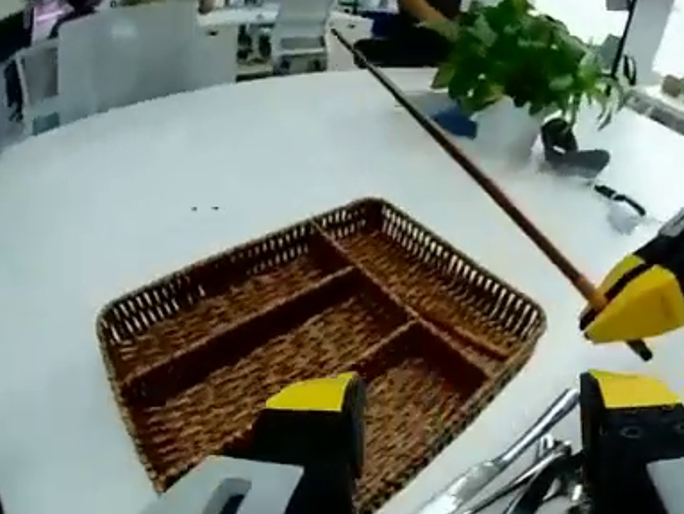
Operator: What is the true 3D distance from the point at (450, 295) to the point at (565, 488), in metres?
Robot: A straight line from the point at (450, 295) to the point at (565, 488) would be 0.230 metres long.
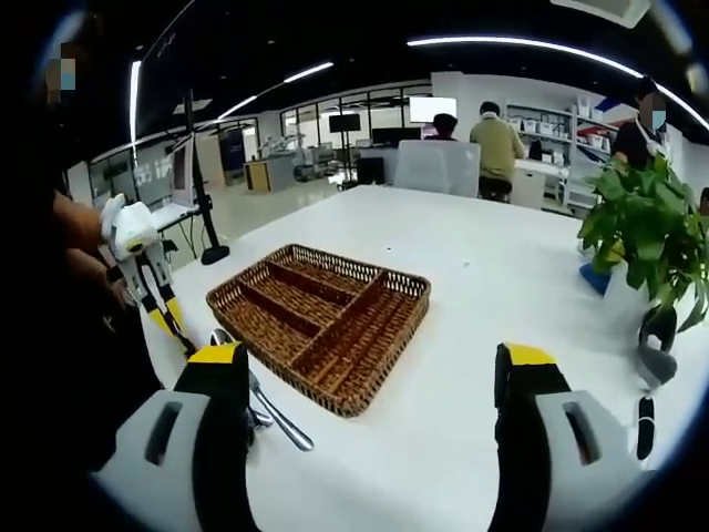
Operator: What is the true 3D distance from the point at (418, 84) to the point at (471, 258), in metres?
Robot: A straight line from the point at (418, 84) to the point at (471, 258) would be 5.786 metres long.
